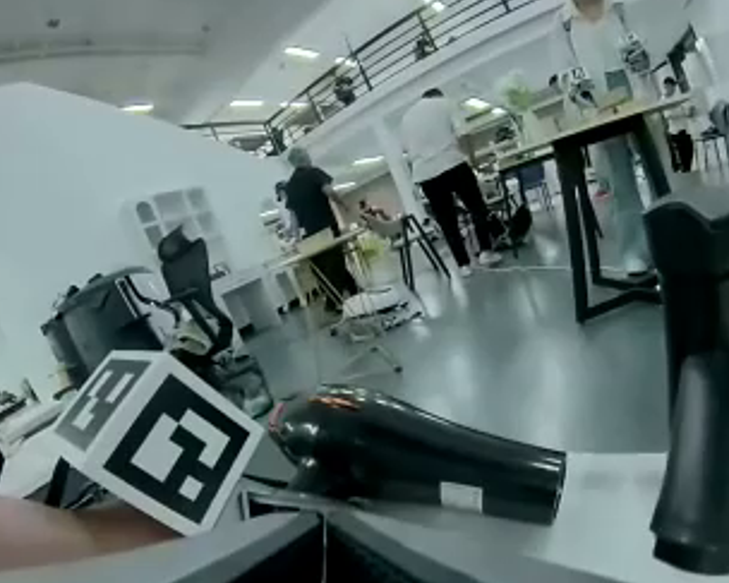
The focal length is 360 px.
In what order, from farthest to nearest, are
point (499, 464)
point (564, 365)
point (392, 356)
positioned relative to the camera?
point (392, 356) > point (564, 365) > point (499, 464)

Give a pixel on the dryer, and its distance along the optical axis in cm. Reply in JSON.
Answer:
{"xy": [435, 454], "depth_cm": 21.6}

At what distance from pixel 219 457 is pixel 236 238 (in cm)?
426.0

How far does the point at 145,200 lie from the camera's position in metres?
3.287

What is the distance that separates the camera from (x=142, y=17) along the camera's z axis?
4.726m

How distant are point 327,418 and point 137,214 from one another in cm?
379.3

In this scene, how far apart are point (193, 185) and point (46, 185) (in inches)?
63.07

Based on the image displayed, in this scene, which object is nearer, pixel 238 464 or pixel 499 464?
pixel 238 464

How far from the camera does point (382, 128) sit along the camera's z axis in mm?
5912

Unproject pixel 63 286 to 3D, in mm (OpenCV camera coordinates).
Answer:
(-2439, -93, 2358)

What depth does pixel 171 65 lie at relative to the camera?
20.154 ft

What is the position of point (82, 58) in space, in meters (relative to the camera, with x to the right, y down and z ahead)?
(-4.822, -4.289, 4.713)

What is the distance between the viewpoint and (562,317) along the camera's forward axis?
5.059 ft

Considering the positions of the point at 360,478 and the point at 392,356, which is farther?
the point at 392,356

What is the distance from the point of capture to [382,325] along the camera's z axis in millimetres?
2319

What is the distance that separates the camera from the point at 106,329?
2.001 meters

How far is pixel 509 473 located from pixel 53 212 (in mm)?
3679

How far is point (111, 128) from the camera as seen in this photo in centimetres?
319.5
